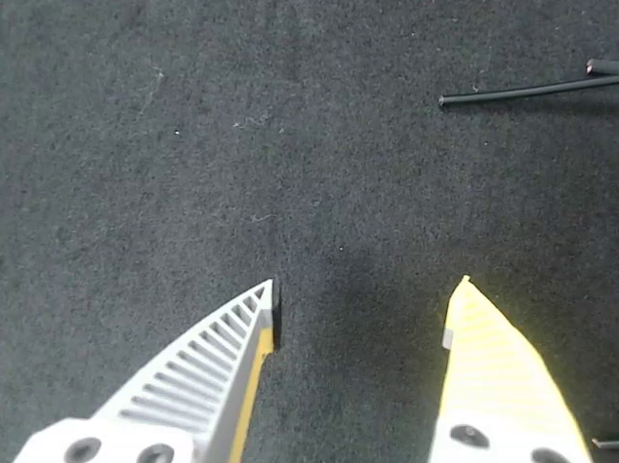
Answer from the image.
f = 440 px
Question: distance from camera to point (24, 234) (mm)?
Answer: around 167mm

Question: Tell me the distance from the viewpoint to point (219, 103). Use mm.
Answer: around 167mm

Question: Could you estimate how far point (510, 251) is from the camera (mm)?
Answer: around 157mm

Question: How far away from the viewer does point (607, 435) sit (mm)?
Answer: around 149mm

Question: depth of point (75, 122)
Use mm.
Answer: around 170mm

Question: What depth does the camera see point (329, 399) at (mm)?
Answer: around 155mm

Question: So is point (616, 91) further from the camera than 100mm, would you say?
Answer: yes

